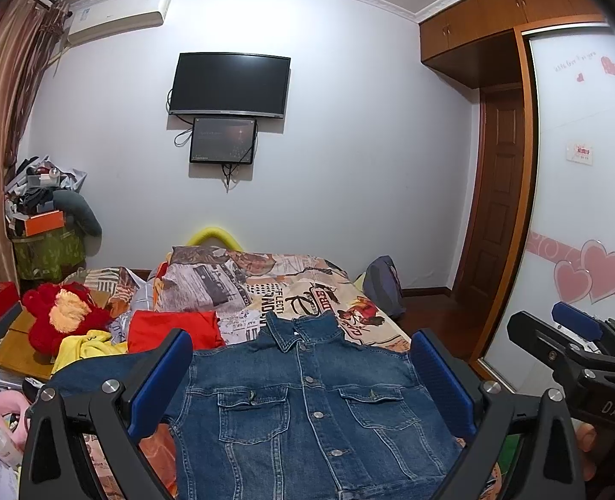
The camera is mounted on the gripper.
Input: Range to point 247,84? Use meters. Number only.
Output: 1.35
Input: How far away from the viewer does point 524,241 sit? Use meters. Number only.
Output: 0.97
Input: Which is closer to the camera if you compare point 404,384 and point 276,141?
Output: point 404,384
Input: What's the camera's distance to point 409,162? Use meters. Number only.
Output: 1.84
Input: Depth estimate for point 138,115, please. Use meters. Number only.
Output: 1.28
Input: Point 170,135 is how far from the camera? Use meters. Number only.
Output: 1.39
